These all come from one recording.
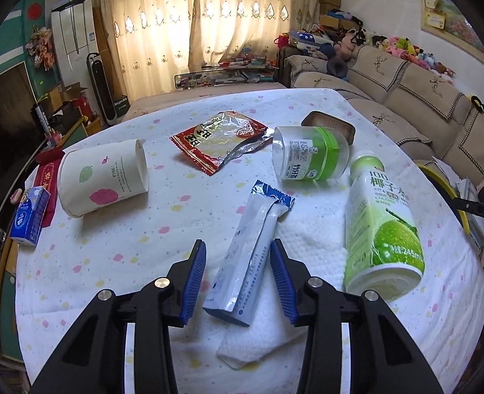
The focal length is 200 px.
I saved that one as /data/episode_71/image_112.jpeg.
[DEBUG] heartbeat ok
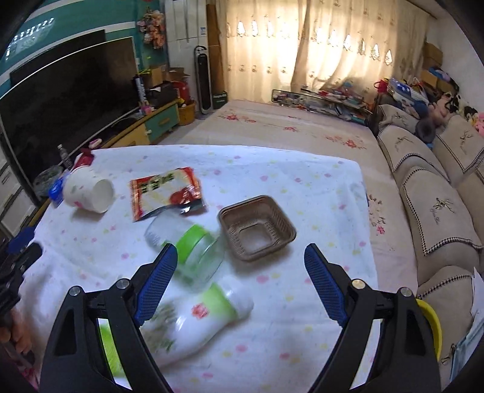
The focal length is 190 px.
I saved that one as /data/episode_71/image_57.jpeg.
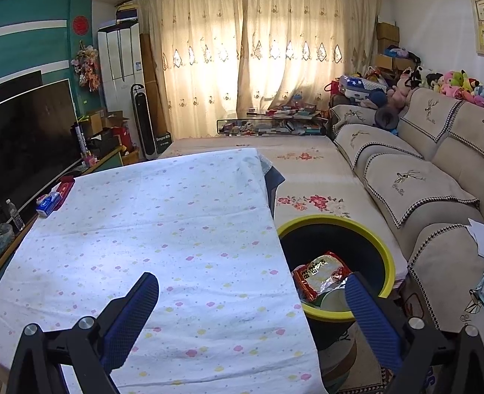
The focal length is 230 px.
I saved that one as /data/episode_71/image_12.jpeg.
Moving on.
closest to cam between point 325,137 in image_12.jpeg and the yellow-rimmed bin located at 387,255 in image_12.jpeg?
the yellow-rimmed bin located at 387,255 in image_12.jpeg
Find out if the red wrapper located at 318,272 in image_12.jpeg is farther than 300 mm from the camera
yes
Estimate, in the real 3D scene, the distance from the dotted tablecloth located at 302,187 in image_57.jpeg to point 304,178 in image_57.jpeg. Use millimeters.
18 mm
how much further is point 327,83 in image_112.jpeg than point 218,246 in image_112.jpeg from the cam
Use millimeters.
1200 mm
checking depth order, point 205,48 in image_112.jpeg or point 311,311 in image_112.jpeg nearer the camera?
point 311,311 in image_112.jpeg
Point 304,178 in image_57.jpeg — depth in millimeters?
262 mm
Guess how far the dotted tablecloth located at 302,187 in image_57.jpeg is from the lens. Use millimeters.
254 mm
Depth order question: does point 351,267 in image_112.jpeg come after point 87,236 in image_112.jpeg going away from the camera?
no
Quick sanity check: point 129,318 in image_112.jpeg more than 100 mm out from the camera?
no
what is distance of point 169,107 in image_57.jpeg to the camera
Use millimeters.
1720 mm
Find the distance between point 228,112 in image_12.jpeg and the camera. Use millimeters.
2858 mm
